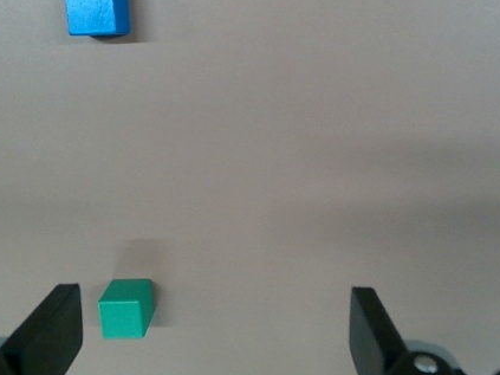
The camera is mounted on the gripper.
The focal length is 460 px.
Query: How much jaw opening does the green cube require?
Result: Best guess: 6.4cm.
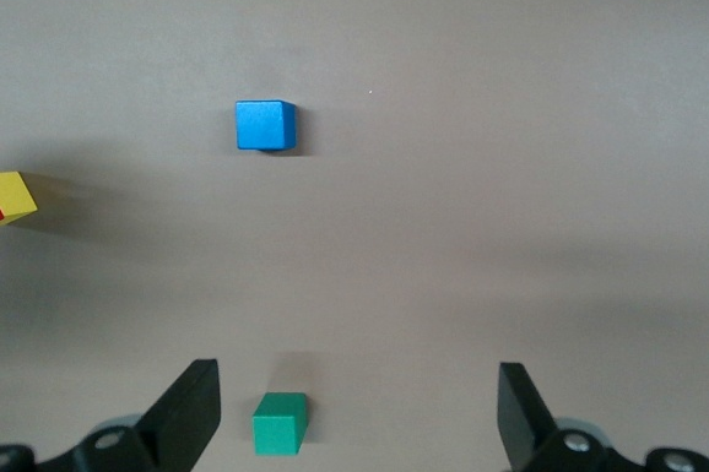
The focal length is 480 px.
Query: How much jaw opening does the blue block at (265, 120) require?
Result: Best guess: 5.8cm.
